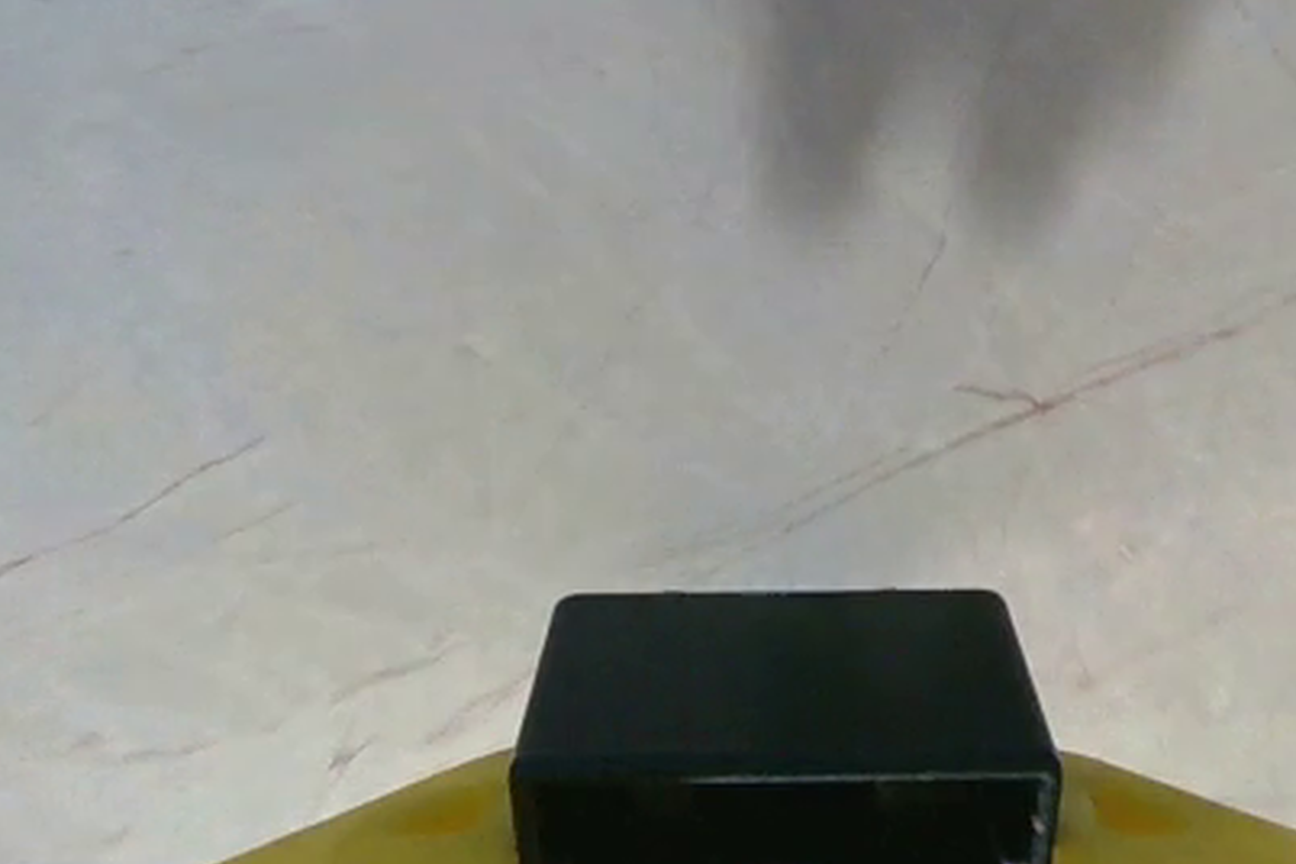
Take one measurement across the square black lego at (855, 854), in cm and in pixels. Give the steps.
Actual span ~ 3.1 cm
Edges: (520, 854), (1049, 854)
Span in pixels = 1049 - 520 = 529 px
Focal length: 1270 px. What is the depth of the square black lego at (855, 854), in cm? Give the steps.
Distance = focal length * actual span / span in pixels = 1270 * 3.1 / 529 = 7.4 cm
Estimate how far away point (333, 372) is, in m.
0.112
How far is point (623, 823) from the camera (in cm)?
7.3
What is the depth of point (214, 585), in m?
0.119
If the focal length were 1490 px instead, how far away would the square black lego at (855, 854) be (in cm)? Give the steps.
Distance = focal length * actual span / span in pixels = 1490 * 3.1 / 529 = 8.7 cm
